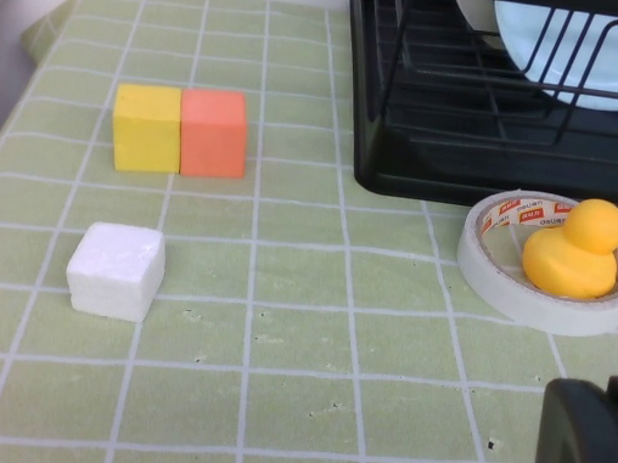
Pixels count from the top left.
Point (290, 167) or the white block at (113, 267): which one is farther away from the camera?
point (290, 167)
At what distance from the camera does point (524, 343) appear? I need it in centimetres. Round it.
35 cm
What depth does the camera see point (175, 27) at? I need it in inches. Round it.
22 in
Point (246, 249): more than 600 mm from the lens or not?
no
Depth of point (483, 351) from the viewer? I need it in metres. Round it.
0.34 m
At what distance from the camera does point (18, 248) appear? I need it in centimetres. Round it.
36 cm
